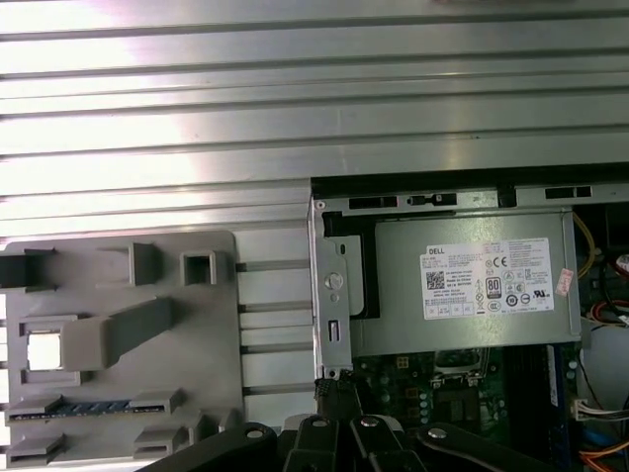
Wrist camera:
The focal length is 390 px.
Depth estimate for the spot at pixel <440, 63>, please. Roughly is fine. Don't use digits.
sixteen inches

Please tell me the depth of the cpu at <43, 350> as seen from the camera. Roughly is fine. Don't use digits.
fourteen inches

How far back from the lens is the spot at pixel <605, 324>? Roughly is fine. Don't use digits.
fourteen inches

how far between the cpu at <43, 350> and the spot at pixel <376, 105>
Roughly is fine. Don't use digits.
fifteen inches

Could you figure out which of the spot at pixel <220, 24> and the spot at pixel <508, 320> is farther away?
the spot at pixel <220, 24>

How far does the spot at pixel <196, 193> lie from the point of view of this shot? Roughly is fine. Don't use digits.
fifteen inches

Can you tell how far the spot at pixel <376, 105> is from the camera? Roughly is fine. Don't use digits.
fifteen inches

